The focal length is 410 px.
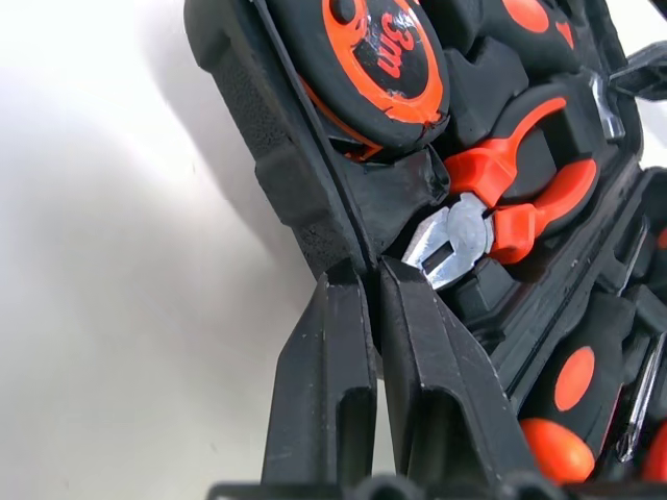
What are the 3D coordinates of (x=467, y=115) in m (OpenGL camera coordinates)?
(0.043, 0.044, -0.131)

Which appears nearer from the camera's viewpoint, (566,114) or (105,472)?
(105,472)

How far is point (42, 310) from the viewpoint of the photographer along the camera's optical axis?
0.097 meters

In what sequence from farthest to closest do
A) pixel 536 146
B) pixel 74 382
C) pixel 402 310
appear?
pixel 536 146
pixel 74 382
pixel 402 310

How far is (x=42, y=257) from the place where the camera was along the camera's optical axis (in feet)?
0.333

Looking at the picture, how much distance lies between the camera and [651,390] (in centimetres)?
14.7

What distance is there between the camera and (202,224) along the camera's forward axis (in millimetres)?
122

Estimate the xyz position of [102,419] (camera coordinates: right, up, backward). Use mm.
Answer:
(-53, -39, -94)

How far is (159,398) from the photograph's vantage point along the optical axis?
0.330 ft

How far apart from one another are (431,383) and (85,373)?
0.081 metres

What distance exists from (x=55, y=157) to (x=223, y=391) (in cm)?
7.8

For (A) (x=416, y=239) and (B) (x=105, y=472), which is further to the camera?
(A) (x=416, y=239)

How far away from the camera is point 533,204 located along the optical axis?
0.487 ft

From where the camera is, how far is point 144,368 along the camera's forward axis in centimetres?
10.2

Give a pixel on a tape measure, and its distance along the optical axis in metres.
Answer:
[379,58], 0.102 metres

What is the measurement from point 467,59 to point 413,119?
48 mm

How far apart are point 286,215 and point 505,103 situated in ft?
0.307

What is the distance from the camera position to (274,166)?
9.5 cm
